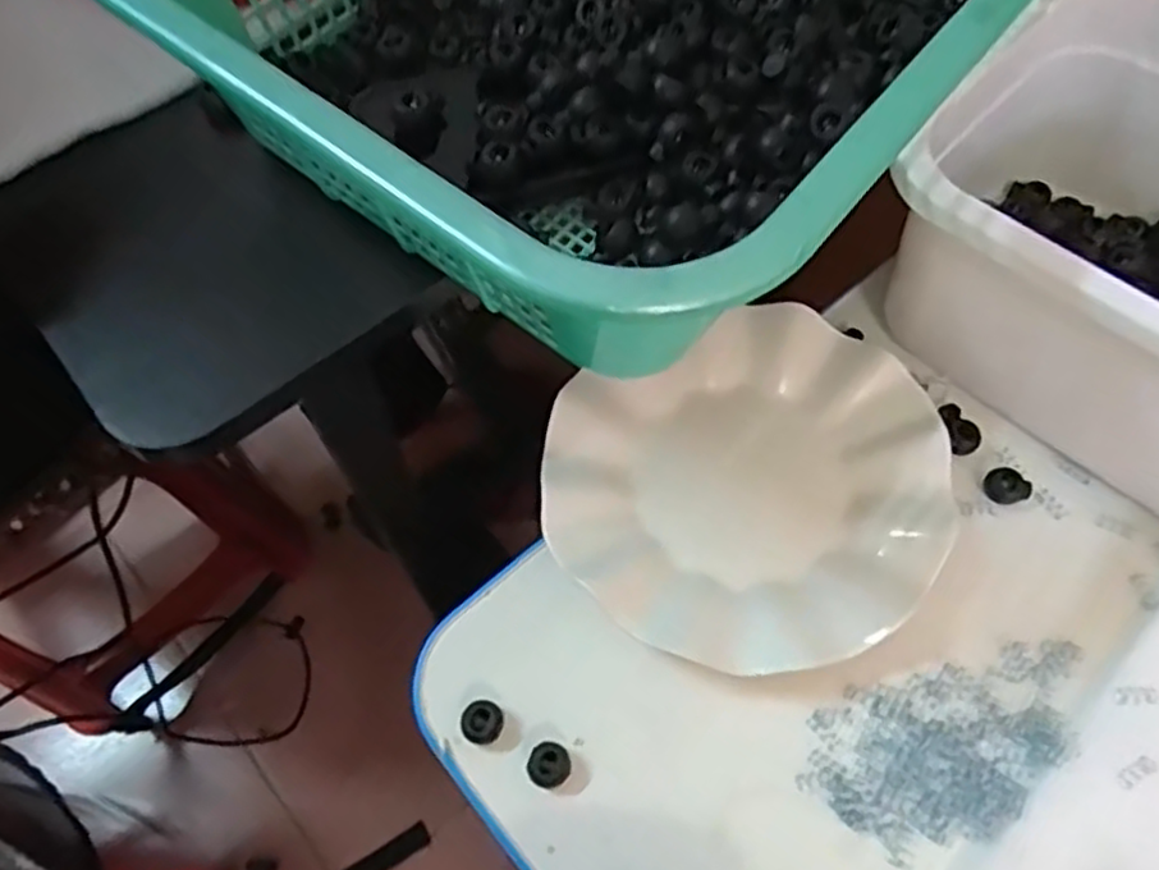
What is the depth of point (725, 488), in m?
0.383
